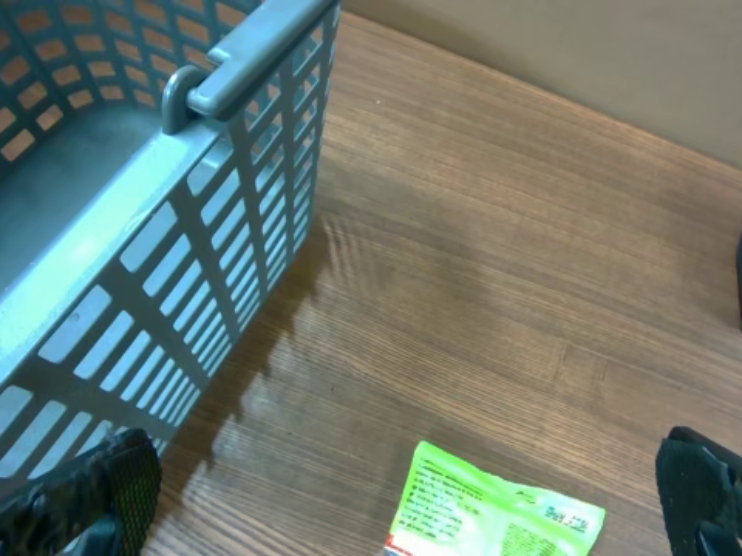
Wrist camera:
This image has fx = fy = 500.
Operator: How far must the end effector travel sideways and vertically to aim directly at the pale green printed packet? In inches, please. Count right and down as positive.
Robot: 1.6, 8.8
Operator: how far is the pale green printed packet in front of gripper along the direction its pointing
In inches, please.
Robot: 6.5
